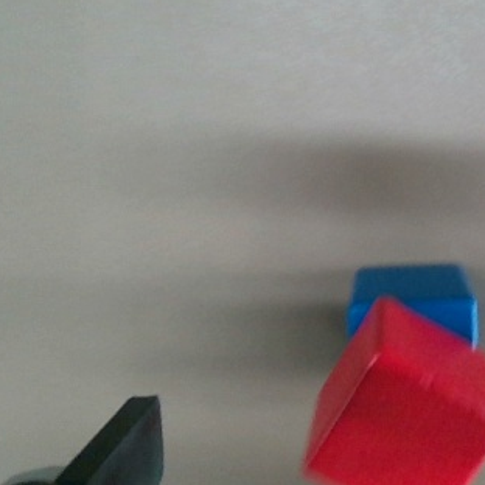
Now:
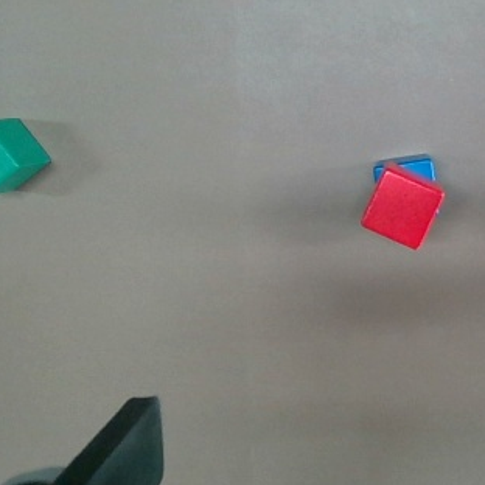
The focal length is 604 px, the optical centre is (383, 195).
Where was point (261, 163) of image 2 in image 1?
[128, 252]
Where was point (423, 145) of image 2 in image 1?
[443, 249]
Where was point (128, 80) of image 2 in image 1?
out of view
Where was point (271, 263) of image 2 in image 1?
hidden
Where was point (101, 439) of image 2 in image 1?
on the gripper
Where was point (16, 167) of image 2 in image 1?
out of view
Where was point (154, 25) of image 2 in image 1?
out of view
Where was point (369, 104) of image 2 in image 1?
[350, 161]
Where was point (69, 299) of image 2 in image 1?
out of view
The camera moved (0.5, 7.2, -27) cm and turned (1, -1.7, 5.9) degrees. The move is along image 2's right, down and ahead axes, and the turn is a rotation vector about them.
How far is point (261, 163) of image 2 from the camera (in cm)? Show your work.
Match in image 1: (128, 252)
Lens distortion: small
Corrected for the turn = (128, 252) rotated by (-1, 1.7, -5.9) degrees = (156, 287)
Parallax in y = 287 - 163 = 124 px
Pixels from centre = 287 - 195 = 92 px
Depth = (focal length · move down - pixels from centre · move ahead) / parallax = (604 · 7.2 - 92 · (-27)) / 124 = (4348.8 - (-2484)) / 124 = 6832.8 / 124 = 55.1 cm
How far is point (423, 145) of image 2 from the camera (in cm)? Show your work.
Match in image 1: (443, 249)
Lens distortion: small
Corrected for the turn = (443, 249) rotated by (-1, 1.7, -5.9) degrees = (467, 252)
Parallax in y = 252 - 145 = 107 px
Pixels from centre = 252 - 195 = 57 px
Depth = (focal length · move down - pixels from centre · move ahead) / parallax = (604 · 7.2 - 57 · (-27)) / 107 = (4348.8 - (-1539)) / 107 = 5887.8 / 107 = 55.0 cm
